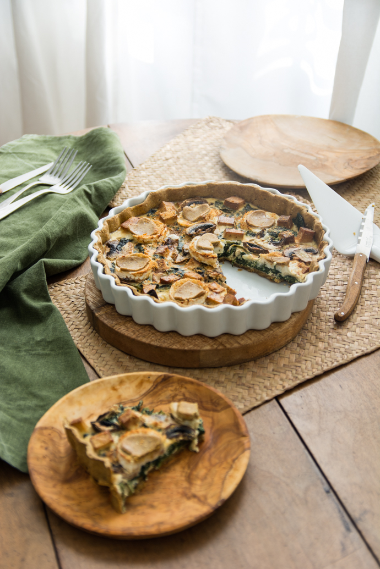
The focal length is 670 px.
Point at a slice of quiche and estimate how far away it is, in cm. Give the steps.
Location: (132, 443)
Edge pixels: (80, 461), (201, 420)
Size in pixels = √((201 − 80)² + (461 − 420)²) = 128 px
True size ≈ 11.0 cm
Distance = focal length × true size ÷ size in pixels = 670 × 11.0 ÷ 128 = 57.6 cm
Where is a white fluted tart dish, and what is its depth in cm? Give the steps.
Location: (210, 258)
Edge pixels: (90, 259), (330, 254)
Size in pixels = √((330 − 90)² + (259 − 254)²) = 240 px
True size ≈ 28.5 cm
Distance = focal length × true size ÷ size in pixels = 670 × 28.5 ÷ 240 = 79.6 cm
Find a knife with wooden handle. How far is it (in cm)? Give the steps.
Location: (358, 265)
Edge pixels: (342, 321), (374, 203)
Size in pixels = √((374 − 342)² + (321 − 203)²) = 122 px
True size ≈ 14.5 cm
Distance = focal length × true size ÷ size in pixels = 670 × 14.5 ÷ 122 = 79.6 cm
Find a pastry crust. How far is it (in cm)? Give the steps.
Location: (231, 238)
Edge pixels: (95, 246), (324, 231)
Size in pixels = √((324 − 95)² + (246 − 231)²) = 229 px
True size ≈ 28.4 cm
Distance = focal length × true size ÷ size in pixels = 670 × 28.4 ÷ 229 = 83.1 cm
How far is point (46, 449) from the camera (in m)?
0.60
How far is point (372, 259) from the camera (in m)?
0.84
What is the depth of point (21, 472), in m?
0.61
